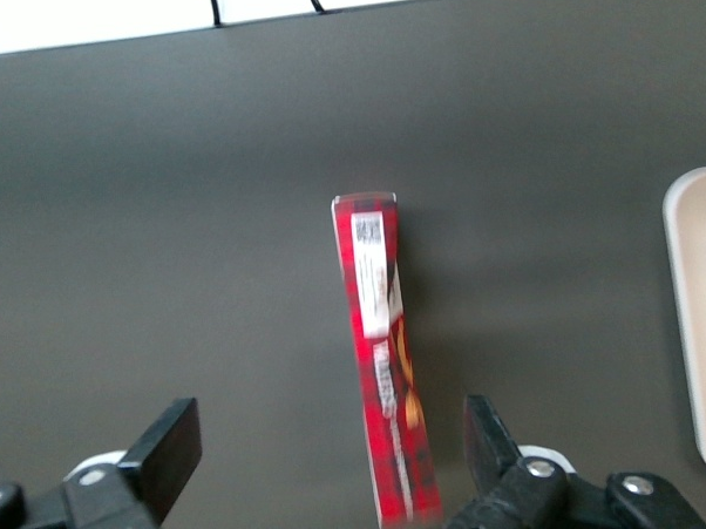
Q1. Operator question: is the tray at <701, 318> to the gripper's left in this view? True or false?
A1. False

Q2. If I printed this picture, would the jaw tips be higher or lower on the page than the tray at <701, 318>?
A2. In the picture, the jaw tips appear lower than the tray at <701, 318>.

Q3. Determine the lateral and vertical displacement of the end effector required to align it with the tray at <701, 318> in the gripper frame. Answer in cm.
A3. Go 29.9 cm right and 3.8 cm down.

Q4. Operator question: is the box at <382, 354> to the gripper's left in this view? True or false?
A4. False

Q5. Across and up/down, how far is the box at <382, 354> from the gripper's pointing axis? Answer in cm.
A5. It's 2.6 cm right and 3.0 cm down.

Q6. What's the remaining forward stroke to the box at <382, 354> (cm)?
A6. Close to 11.5 cm.

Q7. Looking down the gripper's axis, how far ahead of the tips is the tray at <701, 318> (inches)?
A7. Roughly 8.3 in ahead of the tips.

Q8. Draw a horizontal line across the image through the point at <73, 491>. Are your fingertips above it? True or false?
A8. True.

